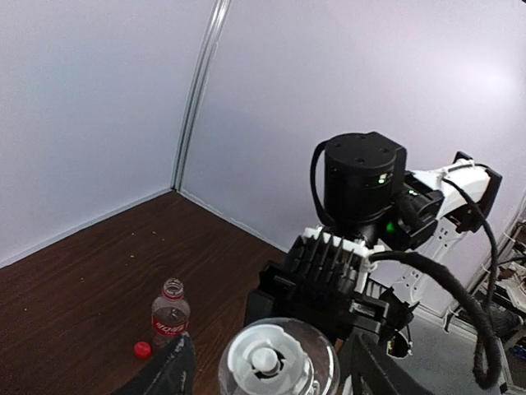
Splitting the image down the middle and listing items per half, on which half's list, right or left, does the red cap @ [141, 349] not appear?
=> right
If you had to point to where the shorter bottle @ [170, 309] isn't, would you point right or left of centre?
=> right
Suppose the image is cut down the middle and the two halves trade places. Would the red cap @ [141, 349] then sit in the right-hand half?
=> yes
